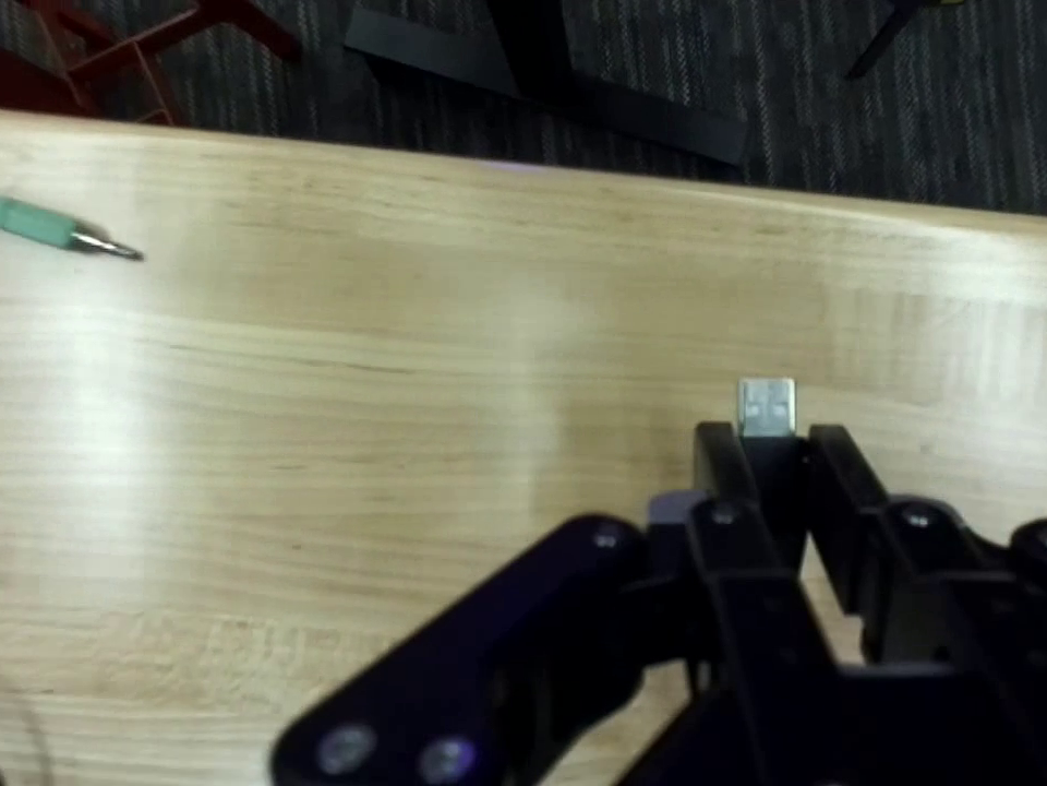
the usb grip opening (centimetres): 1.2
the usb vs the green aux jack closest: usb
